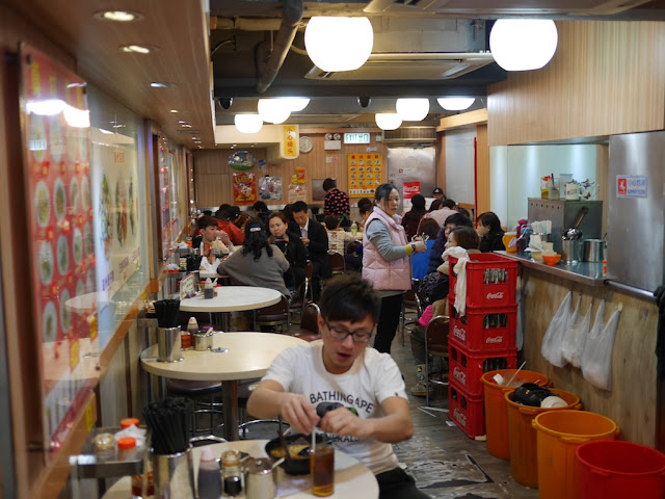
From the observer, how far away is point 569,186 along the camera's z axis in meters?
5.46

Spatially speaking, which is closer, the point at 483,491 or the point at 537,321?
the point at 483,491

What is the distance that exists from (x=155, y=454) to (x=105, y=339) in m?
1.21

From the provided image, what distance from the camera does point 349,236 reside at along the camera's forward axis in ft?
36.3

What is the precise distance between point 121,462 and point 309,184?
1338cm

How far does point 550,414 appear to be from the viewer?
4.14m

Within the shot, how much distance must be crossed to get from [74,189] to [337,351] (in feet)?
3.50

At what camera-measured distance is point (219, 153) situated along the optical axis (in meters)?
15.3

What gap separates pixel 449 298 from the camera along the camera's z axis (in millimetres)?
5402

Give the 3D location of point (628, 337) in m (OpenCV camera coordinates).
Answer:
(1.74, 0.52, 4.02)

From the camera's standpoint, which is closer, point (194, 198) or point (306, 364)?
point (306, 364)

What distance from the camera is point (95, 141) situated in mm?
3191

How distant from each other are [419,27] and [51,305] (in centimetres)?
366

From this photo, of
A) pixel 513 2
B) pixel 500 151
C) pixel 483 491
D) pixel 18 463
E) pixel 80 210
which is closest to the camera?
pixel 18 463

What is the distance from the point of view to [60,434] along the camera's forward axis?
192 cm

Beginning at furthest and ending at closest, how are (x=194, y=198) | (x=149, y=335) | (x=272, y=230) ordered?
1. (x=194, y=198)
2. (x=272, y=230)
3. (x=149, y=335)

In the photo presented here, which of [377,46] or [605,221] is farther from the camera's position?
[605,221]

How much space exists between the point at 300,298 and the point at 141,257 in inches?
113

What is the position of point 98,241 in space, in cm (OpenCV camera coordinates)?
(-106, -4, 310)

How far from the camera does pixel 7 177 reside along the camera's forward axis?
165 centimetres

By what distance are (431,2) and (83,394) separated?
205 centimetres

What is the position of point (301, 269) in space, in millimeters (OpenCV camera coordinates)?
(-356, 235, 7938)

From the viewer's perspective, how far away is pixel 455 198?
1446cm
